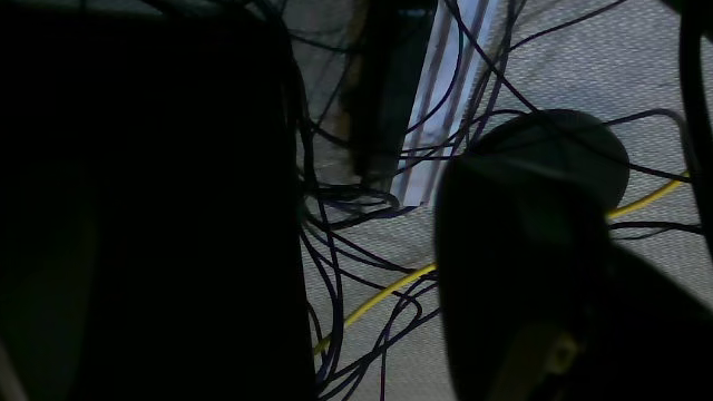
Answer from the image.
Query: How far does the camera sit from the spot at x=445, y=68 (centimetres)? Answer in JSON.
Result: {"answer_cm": 66.6}
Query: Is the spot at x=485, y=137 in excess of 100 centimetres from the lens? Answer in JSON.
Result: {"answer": false}
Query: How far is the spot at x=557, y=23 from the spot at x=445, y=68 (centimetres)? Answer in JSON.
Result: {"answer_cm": 13.3}
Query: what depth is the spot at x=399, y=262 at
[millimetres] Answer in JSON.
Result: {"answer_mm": 828}
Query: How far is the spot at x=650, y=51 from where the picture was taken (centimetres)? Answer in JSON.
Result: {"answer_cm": 73.1}
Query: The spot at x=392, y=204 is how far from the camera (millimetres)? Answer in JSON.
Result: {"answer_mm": 754}
